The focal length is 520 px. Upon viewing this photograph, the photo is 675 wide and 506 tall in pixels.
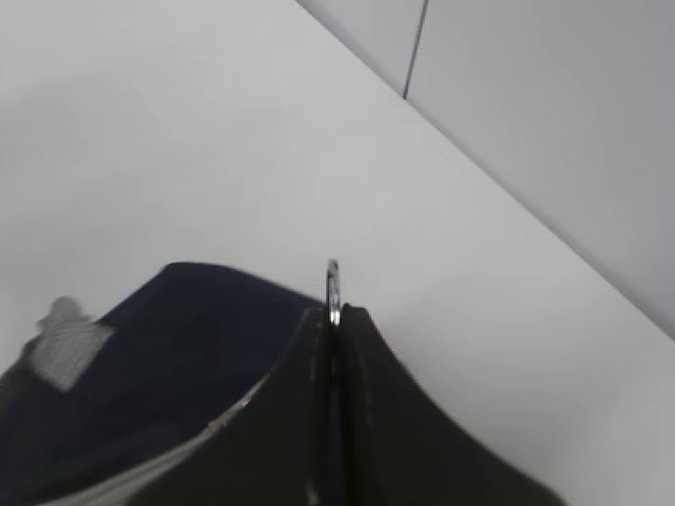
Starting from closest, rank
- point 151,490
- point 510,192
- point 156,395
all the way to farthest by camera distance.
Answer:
point 151,490
point 156,395
point 510,192

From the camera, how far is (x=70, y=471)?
0.33 meters

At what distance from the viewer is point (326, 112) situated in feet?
1.74

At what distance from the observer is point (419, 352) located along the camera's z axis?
1.260 ft

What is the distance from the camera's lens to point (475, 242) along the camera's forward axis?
44.3 cm

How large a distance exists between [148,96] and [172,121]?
1.85 inches

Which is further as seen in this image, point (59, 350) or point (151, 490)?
point (59, 350)

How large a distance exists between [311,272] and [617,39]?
270 millimetres

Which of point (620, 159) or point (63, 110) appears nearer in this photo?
point (620, 159)

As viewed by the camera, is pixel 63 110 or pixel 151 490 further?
pixel 63 110

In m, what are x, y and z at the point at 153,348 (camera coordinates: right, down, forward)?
(-0.134, 0.083, 0.374)

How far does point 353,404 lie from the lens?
81 mm

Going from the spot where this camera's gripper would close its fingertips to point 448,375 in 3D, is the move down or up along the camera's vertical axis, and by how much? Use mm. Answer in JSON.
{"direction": "down", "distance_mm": 77}

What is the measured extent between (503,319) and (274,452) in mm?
365

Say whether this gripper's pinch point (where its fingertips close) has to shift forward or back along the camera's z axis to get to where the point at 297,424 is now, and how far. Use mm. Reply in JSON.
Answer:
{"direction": "back", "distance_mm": 48}

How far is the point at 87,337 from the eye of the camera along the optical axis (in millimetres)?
378

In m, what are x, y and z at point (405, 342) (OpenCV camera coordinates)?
(0.049, 0.081, 0.388)

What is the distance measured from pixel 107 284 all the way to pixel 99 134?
0.17 meters

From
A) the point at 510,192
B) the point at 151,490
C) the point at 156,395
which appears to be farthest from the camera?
the point at 510,192

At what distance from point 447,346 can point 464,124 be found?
0.22 m

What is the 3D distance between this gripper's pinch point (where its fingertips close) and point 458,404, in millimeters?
273

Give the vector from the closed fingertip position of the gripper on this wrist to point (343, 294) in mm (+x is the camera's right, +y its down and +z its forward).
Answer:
(4, 23, 288)

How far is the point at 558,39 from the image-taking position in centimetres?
37.6

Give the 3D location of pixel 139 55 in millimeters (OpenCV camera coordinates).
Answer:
(-218, -195, 568)

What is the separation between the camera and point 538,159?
0.44 metres

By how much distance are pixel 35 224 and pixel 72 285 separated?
7.4 cm

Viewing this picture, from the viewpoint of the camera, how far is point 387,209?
1.510 feet
